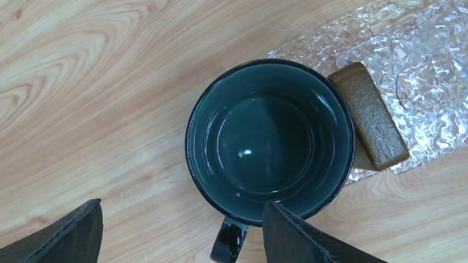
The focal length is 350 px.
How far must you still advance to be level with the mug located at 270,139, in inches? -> Around 4.1 in to go.
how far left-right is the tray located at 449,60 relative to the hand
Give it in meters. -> It's 0.187 m to the right.
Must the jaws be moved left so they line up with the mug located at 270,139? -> nope
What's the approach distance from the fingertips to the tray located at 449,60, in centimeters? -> Approximately 13.2 cm.
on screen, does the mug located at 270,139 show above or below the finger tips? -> The mug located at 270,139 appears above the finger tips in the camera image.
